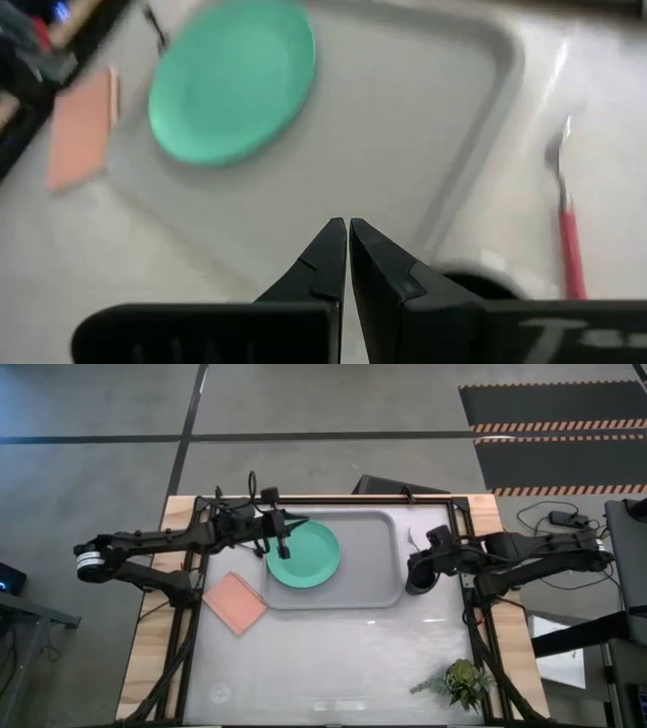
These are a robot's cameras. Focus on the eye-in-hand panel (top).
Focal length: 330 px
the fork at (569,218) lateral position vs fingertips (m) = right: 0.179
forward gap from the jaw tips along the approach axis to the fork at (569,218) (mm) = 129
